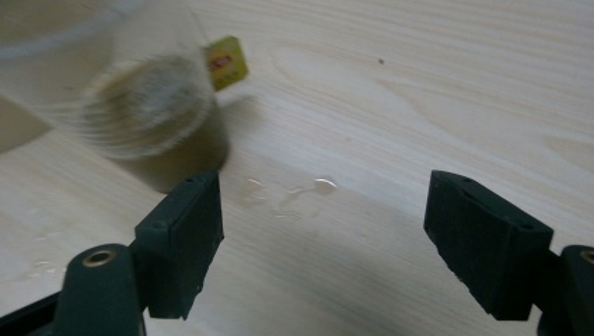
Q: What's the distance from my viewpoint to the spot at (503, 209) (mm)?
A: 71 mm
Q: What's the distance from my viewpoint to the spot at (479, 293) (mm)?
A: 75 mm
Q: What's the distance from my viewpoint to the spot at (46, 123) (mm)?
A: 166 mm
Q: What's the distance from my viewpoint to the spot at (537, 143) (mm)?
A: 150 mm
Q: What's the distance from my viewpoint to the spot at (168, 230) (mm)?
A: 64 mm
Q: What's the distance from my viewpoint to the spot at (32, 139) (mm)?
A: 168 mm
